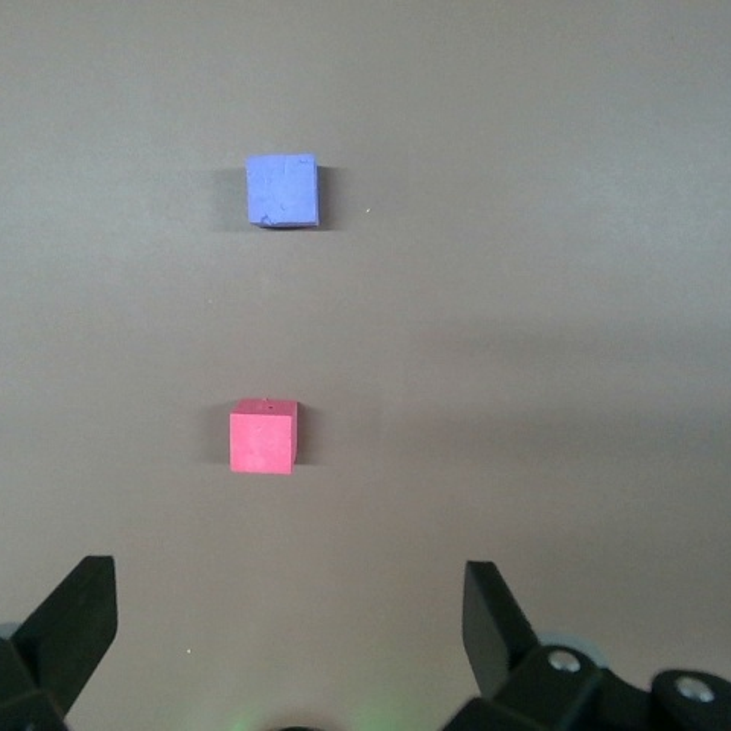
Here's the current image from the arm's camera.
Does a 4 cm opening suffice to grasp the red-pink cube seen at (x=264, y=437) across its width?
no

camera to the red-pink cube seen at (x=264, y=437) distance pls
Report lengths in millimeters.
about 570 mm

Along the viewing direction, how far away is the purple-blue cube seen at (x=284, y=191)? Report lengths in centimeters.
about 52.9 cm

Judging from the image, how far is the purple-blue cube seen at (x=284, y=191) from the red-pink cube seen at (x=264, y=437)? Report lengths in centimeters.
about 23.1 cm

